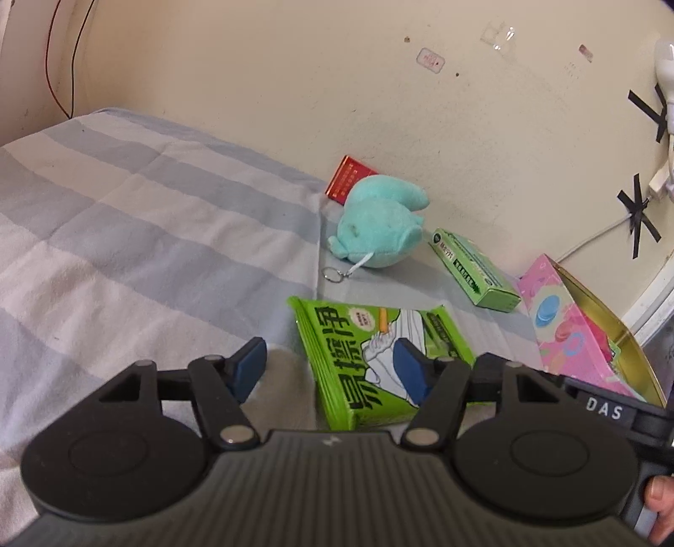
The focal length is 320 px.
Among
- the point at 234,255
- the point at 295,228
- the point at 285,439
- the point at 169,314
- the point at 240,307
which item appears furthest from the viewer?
the point at 295,228

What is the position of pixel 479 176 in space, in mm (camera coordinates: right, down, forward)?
(210, -133, 388)

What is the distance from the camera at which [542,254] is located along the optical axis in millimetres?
412

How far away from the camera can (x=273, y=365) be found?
6.32 inches

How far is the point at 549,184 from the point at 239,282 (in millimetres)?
451

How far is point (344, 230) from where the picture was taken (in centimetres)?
25.5

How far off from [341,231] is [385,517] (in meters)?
0.230

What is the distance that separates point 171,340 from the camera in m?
0.144

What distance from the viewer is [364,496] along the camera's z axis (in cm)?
4.5

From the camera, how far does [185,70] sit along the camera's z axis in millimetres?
323

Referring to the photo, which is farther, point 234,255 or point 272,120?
point 272,120

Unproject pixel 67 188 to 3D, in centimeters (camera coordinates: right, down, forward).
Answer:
(-21.3, -6.8, 18.3)

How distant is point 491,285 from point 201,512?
0.327 meters

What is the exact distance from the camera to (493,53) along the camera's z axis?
0.929 ft

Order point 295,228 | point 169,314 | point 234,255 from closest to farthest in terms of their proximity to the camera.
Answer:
point 169,314 → point 234,255 → point 295,228

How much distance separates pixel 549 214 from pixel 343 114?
352mm

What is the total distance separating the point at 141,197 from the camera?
0.217 meters

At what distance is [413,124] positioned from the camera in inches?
14.07

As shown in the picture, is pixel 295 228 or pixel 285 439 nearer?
pixel 285 439

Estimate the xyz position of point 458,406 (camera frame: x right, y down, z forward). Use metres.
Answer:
(0.034, 0.035, 0.071)

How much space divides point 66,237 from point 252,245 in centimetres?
14.1

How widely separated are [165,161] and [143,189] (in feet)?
0.205

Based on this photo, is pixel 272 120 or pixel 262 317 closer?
pixel 262 317
